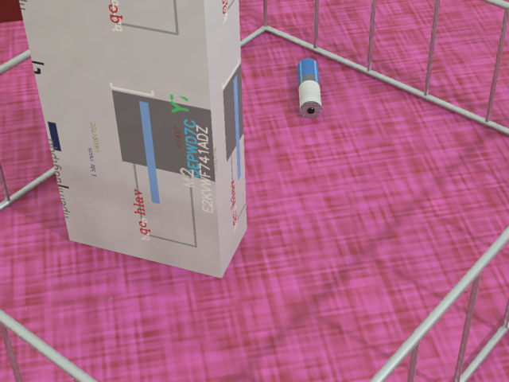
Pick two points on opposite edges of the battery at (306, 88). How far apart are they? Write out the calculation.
True span ≈ 1.3 cm
Endpoints: (299, 89), (319, 87)
Apparent span = √((319 − 299)² + (89 − 87)²) = 20 px
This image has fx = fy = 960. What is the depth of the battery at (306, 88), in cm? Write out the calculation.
Distance = focal length × true span / apparent span = 960 × 1.3 / 20 = 62.4 cm
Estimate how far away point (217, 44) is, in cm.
43.8
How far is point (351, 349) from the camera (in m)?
0.488
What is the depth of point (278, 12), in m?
0.732
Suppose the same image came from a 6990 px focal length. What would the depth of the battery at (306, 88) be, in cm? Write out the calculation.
Distance = focal length × true span / apparent span = 6990 × 1.3 / 20 = 454.4 cm
